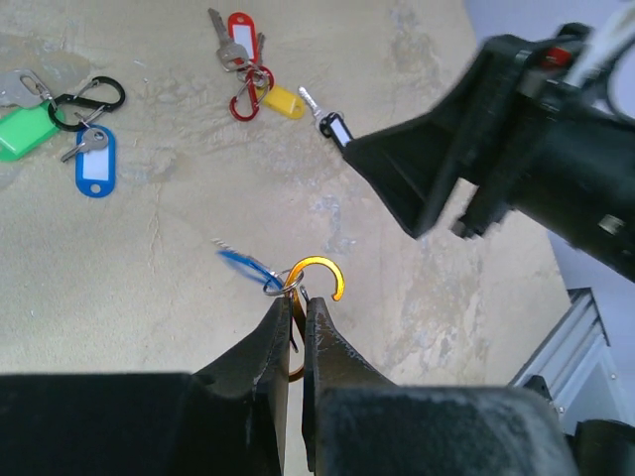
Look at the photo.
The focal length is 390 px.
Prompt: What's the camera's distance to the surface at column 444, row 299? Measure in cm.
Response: Depth: 41.9 cm.

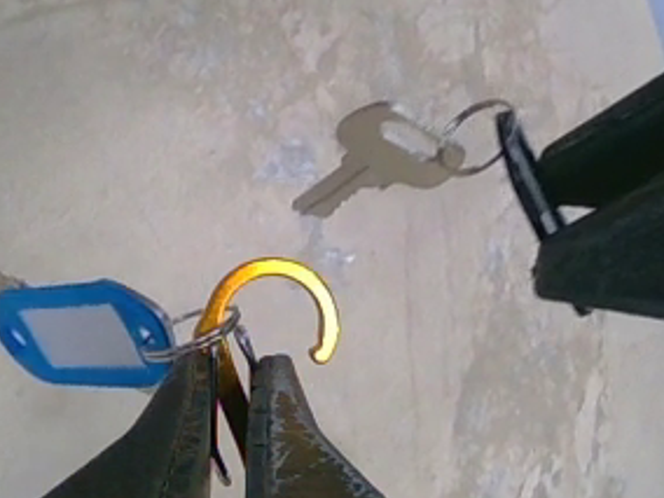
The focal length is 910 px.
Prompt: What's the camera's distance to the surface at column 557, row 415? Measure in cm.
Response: Depth: 43.4 cm.

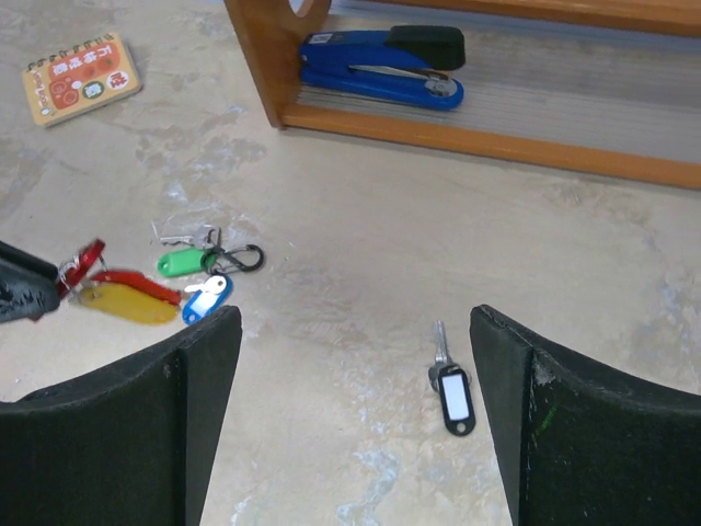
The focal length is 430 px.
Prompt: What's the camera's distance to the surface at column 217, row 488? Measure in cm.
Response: Depth: 29.6 cm.

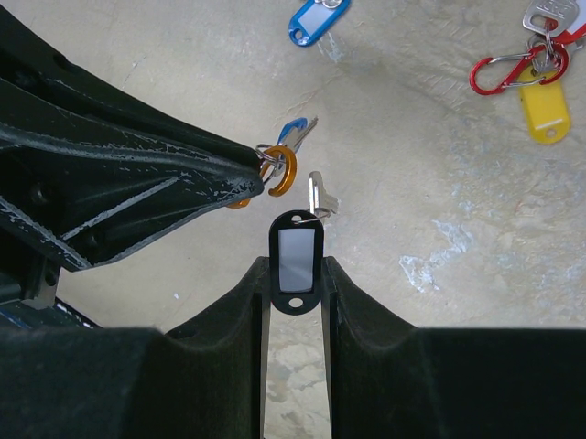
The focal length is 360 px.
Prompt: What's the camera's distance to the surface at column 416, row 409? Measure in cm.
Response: Depth: 4.1 cm.

